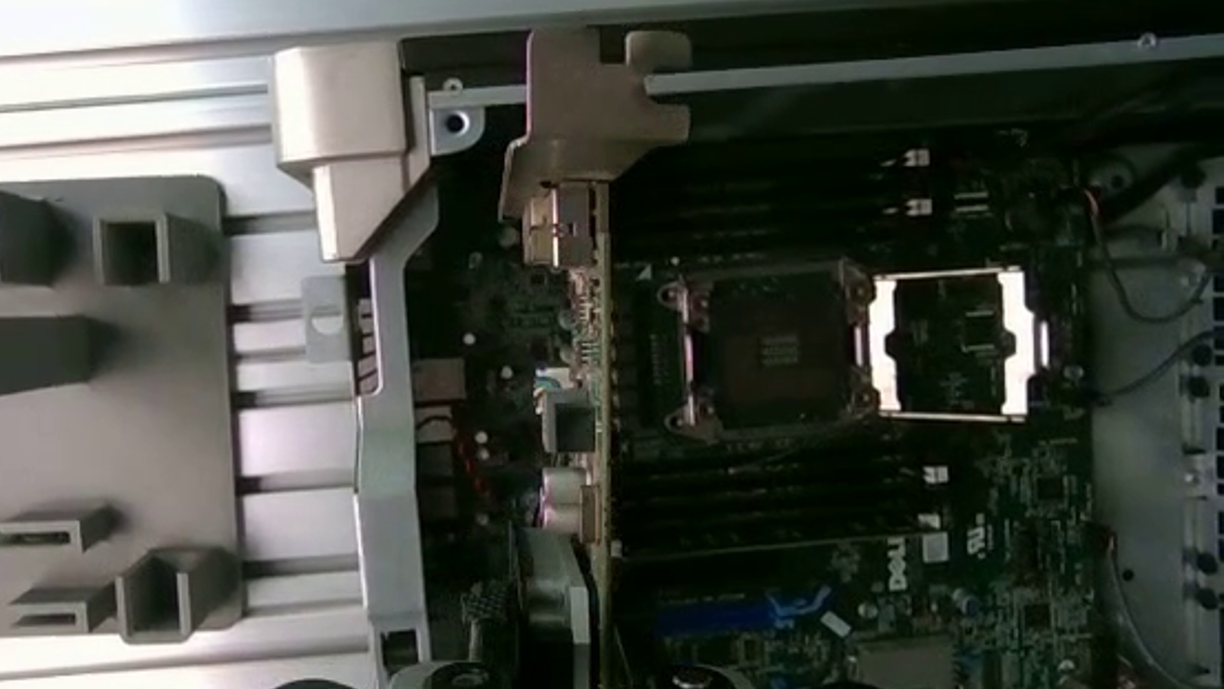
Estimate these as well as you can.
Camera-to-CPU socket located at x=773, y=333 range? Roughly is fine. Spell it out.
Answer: three hundred eighty-three millimetres
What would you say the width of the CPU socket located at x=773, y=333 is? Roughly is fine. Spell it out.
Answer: eighty-two millimetres
